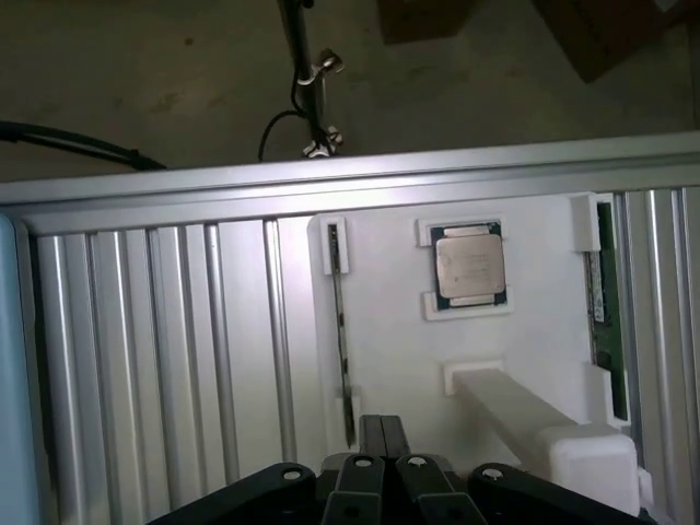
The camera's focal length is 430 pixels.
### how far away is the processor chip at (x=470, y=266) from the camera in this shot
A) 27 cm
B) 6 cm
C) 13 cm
A)

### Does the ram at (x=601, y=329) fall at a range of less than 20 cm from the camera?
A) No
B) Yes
A)

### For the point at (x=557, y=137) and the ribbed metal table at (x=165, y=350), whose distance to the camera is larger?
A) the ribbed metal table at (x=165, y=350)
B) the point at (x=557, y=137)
B)

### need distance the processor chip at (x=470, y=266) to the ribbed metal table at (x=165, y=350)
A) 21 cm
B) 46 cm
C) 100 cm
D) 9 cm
A)

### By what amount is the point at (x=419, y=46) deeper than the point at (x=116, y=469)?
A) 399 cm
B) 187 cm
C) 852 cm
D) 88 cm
D)

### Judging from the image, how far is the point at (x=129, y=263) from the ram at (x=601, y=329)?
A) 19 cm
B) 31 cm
B)

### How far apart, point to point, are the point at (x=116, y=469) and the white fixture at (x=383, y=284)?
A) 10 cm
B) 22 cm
B)

